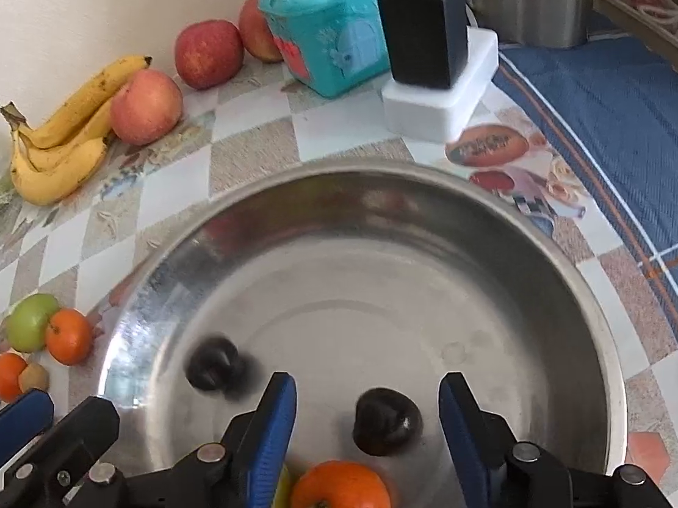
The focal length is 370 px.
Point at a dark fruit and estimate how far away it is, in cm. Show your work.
Location: (388, 419)
Edge pixels: (354, 422), (421, 422)
Size in the image = 421 − 354 = 67 px
Actual size ≈ 2.6 cm
Depth = focal length × actual size / size in the image = 370 × 2.6 / 67 = 14.4 cm
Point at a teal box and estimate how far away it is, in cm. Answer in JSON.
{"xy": [323, 17], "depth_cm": 19.6}
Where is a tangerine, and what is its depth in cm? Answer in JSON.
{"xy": [340, 501], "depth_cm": 11.1}
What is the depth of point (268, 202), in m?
0.183
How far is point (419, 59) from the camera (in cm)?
18.1
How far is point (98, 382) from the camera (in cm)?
15.0
